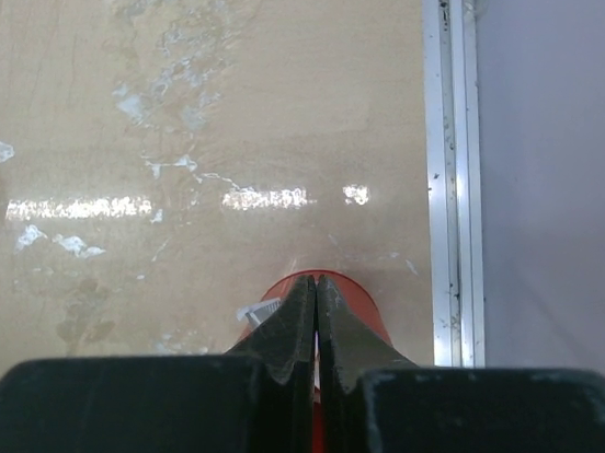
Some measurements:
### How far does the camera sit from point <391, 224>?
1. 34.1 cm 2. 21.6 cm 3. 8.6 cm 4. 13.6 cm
1

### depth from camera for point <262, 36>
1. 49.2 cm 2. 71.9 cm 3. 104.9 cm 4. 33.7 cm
4

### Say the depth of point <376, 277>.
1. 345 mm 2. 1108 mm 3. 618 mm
1

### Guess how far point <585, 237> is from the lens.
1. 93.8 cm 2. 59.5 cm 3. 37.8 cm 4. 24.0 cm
4

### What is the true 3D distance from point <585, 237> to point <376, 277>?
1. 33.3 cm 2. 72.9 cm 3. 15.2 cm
3

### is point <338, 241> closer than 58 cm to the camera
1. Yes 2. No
1

